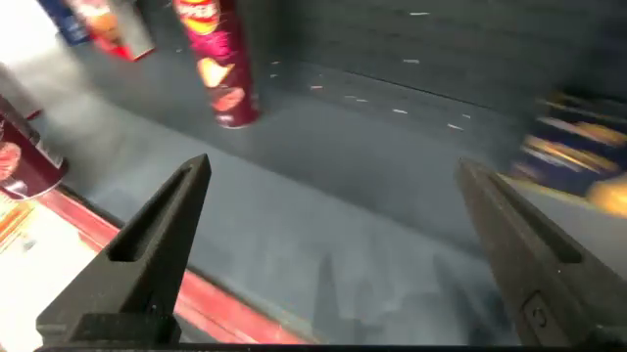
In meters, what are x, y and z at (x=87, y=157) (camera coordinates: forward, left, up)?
(0.429, 0.303, 0.024)

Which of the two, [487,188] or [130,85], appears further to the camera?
[130,85]

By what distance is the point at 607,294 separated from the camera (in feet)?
0.23

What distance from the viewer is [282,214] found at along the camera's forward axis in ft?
1.17

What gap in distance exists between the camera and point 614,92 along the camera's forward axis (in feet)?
1.05

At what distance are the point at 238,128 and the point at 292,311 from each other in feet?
0.87

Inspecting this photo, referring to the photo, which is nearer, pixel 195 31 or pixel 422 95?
pixel 195 31

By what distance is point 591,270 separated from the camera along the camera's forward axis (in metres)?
0.07

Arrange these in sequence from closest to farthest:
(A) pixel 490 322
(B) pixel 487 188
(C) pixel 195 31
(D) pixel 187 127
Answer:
(B) pixel 487 188
(A) pixel 490 322
(C) pixel 195 31
(D) pixel 187 127

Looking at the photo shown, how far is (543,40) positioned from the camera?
342 millimetres

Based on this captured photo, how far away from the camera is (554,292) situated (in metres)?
0.07

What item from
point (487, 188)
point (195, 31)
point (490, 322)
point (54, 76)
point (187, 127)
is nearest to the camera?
point (487, 188)

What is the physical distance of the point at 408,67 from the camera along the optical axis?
0.44m

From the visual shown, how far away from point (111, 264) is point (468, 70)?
43.7 cm

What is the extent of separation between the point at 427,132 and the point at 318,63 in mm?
200

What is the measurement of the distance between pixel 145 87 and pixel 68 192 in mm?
216

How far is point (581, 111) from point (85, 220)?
1.806 feet

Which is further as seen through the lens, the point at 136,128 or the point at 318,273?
the point at 136,128

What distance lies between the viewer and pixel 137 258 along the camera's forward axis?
0.269 ft

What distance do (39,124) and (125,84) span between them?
13.8 centimetres

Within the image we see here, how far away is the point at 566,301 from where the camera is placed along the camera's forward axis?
0.07 m

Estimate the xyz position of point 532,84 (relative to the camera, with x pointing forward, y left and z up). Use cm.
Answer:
(36.9, -25.6, 10.6)

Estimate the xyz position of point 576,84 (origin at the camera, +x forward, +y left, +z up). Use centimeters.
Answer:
(33.7, -28.1, 9.7)
